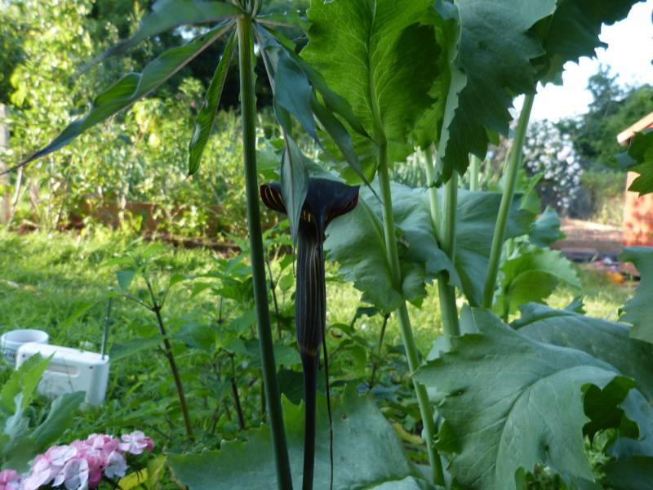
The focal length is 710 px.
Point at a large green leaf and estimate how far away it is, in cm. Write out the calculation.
Position in the image: (131, 89)
Edges: (11, 169), (228, 25)
Size in the image = √((228 − 11)² + (169 − 25)²) = 260 px
True size ≈ 19.9 cm
Distance from the camera = focal length × true size / size in the image = 710 × 19.9 / 260 = 54.3 cm
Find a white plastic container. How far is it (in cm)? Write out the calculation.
Position in the image: (69, 371)
Edges: (17, 353), (106, 384)
Size in the image = √((106 − 17)² + (384 − 353)²) = 94 px
True size ≈ 17.4 cm
Distance from the camera = focal length × true size / size in the image = 710 × 17.4 / 94 = 131.4 cm
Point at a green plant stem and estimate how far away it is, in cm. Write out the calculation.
Position in the image: (507, 202)
Edges: (484, 307), (528, 95)
Size in the image = √((528 − 484)² + (307 − 95)²) = 217 px
True size ≈ 25.7 cm
Distance from the camera = focal length × true size / size in the image = 710 × 25.7 / 217 = 84.1 cm
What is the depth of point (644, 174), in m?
0.837
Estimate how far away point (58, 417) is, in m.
0.894
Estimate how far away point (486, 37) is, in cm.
71.2
